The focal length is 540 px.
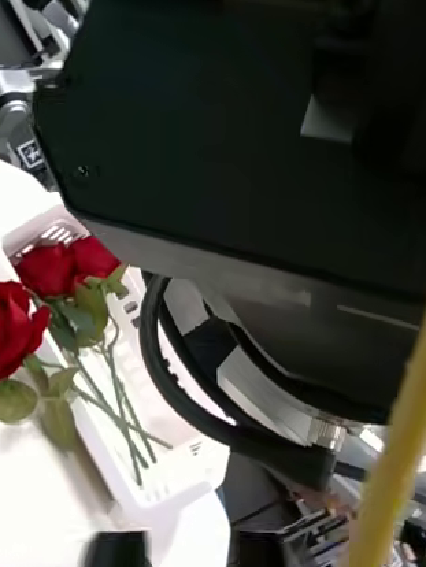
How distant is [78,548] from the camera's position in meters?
0.48

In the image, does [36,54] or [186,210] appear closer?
[186,210]

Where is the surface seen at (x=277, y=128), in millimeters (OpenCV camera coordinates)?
(9, -22, 75)

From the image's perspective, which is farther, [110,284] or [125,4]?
[110,284]

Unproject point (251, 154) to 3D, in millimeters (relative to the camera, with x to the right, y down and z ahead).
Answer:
(5, -18, 75)

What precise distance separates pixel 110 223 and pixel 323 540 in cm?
477.9

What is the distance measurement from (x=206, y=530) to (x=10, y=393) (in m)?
0.45

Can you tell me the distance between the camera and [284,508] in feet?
14.78

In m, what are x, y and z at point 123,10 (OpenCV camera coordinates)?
(-0.014, -0.044, 0.085)

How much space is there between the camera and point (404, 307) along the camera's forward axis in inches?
2.71

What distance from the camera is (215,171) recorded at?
75 millimetres

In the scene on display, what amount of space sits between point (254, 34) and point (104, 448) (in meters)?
0.53

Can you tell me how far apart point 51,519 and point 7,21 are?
5.96 metres

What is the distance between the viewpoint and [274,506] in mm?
4402

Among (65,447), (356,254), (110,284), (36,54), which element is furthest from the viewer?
(36,54)

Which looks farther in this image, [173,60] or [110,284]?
[110,284]

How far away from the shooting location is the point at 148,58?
0.08 m

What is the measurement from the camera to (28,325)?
1.527ft

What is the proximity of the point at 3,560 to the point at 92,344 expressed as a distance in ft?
1.02

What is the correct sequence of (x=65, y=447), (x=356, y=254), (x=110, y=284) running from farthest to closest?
1. (x=110, y=284)
2. (x=65, y=447)
3. (x=356, y=254)

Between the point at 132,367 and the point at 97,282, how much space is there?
0.20 m

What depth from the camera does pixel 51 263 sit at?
0.62 m

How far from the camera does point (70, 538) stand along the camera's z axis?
0.47 m
